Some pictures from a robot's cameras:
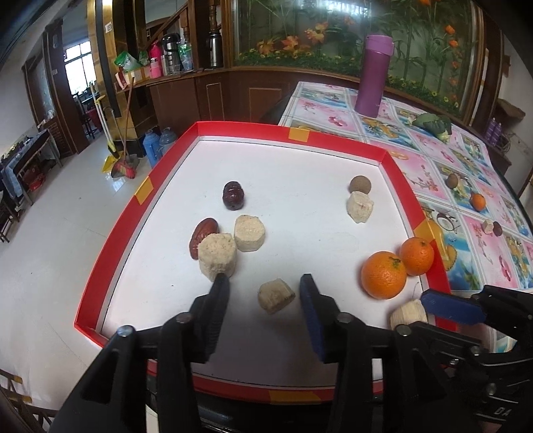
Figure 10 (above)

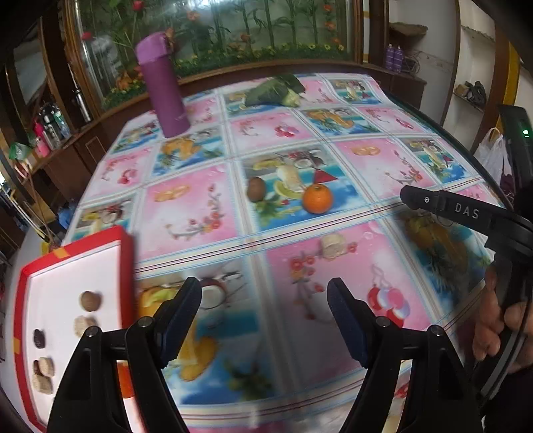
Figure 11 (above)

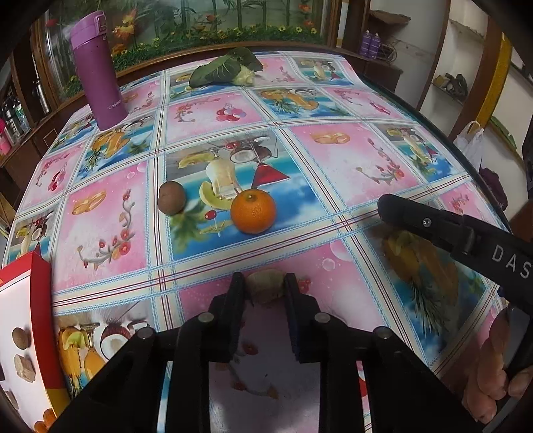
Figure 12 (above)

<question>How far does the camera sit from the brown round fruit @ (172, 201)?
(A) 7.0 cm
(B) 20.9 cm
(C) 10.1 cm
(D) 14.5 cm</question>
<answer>D</answer>
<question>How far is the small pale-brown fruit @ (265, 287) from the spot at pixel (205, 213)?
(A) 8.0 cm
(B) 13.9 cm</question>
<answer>A</answer>
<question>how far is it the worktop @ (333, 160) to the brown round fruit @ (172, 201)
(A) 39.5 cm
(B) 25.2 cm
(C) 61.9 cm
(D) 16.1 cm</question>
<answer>D</answer>
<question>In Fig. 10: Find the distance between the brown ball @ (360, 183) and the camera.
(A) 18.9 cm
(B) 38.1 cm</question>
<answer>A</answer>
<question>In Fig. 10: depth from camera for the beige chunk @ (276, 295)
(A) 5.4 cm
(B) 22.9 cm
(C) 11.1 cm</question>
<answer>C</answer>
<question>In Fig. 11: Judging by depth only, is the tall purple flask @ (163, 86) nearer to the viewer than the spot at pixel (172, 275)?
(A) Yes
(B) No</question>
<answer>B</answer>
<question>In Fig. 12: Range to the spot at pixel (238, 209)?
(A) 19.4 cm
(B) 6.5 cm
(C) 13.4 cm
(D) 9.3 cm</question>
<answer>C</answer>
